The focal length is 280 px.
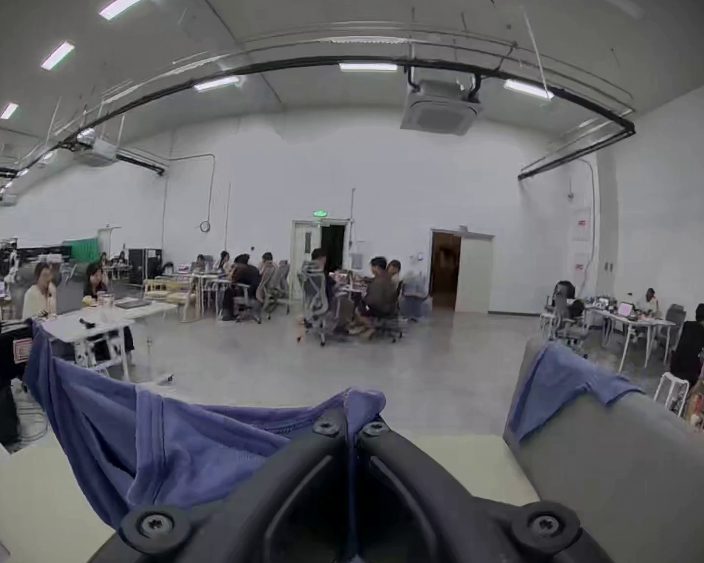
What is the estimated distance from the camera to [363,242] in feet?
22.56

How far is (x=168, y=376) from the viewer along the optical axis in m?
2.21

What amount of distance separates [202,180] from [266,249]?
3036 mm

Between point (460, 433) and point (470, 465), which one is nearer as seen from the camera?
point (470, 465)

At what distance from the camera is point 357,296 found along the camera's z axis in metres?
4.19

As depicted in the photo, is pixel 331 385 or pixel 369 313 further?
pixel 369 313

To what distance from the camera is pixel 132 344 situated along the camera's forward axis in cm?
234.7

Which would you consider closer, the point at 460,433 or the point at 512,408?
the point at 512,408

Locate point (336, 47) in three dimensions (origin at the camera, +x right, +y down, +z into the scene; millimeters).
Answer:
(-259, -4263, 3903)

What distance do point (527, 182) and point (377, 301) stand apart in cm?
576.5

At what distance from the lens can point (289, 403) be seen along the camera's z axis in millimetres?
2218

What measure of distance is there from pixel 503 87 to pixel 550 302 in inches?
197.04

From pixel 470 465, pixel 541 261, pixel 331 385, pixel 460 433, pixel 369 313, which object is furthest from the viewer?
pixel 541 261

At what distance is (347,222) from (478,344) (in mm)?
4241

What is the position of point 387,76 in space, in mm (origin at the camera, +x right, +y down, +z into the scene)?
(787, -4542, 5065)

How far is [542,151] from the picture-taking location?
241.23 inches

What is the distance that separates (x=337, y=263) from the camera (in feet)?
22.93

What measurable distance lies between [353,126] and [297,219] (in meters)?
2.89

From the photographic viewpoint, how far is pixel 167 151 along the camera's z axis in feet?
23.33

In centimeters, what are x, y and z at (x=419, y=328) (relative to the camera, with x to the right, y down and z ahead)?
(127.6, 88.7, 513.4)

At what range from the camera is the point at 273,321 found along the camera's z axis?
16.321 ft

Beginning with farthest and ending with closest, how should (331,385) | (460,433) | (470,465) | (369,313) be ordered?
(369,313), (331,385), (460,433), (470,465)

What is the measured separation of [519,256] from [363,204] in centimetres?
433.3
